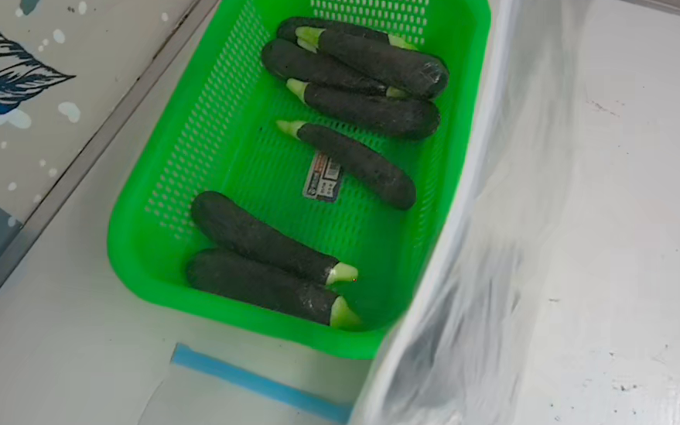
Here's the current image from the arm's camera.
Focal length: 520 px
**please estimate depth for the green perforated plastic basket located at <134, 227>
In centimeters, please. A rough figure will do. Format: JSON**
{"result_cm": 42}

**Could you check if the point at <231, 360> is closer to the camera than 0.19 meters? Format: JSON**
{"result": false}

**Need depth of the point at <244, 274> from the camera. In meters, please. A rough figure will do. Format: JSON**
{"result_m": 0.45}

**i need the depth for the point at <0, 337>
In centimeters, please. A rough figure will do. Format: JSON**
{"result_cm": 49}

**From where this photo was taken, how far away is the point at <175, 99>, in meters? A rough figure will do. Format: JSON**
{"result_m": 0.46}

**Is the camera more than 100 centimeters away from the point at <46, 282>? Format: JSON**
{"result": false}

